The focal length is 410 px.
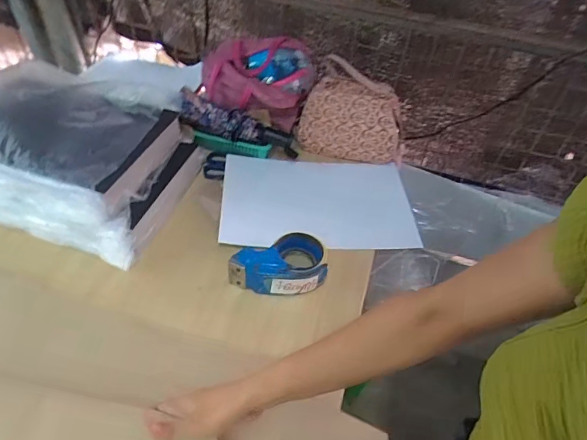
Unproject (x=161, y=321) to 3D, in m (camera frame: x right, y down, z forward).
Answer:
(-0.211, 0.163, 0.663)

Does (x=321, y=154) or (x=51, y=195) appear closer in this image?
(x=51, y=195)

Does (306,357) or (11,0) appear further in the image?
(11,0)

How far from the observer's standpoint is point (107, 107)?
2.611 feet

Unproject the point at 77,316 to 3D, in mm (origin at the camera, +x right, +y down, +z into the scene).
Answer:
(-376, 168, 722)

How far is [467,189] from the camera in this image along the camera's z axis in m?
1.108

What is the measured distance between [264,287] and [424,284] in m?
0.601

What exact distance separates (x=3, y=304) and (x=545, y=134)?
1.195 meters

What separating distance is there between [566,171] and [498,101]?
26.4cm

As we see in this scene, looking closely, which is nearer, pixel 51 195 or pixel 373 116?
pixel 51 195

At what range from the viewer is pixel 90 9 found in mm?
1103

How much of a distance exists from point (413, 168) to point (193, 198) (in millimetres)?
598

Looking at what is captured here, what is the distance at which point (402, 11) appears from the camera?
0.892 m

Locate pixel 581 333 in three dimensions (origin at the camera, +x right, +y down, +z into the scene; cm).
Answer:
(16.4, 6.5, 23.7)

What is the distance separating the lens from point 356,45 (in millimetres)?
1006

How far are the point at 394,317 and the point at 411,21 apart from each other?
0.729 m

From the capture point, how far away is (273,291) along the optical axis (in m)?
0.698

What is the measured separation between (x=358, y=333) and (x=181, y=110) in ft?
2.101

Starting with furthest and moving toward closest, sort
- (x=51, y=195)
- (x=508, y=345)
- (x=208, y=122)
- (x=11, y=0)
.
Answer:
(x=11, y=0) → (x=208, y=122) → (x=51, y=195) → (x=508, y=345)

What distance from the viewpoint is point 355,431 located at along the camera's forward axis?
0.566 meters

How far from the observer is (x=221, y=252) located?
75.6 cm

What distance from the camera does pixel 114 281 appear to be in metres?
0.716

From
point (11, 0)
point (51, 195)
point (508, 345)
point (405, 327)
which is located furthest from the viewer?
point (11, 0)
